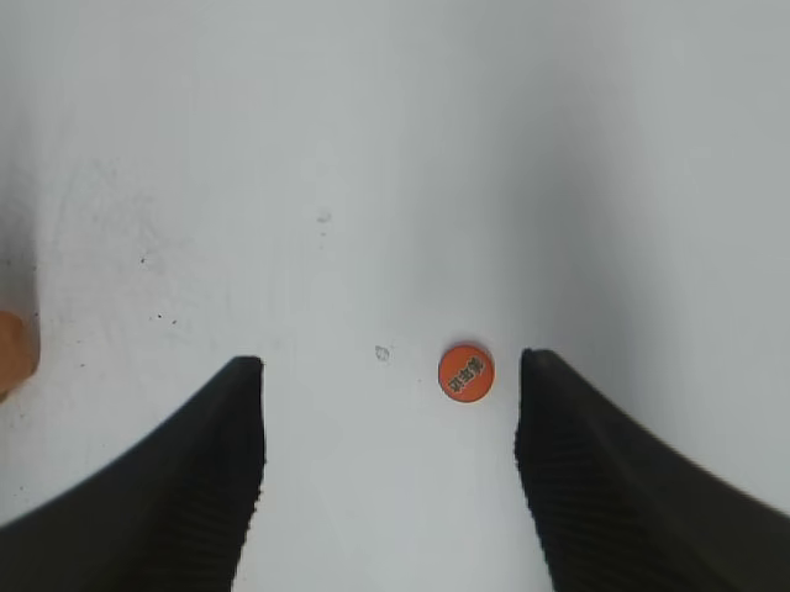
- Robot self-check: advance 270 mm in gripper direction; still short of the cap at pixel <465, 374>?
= No
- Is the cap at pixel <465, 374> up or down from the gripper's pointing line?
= down
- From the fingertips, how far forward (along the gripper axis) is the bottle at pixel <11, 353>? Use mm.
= 203
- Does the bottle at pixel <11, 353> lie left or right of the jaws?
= left
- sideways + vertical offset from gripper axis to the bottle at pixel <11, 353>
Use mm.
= 212 left, then 111 down
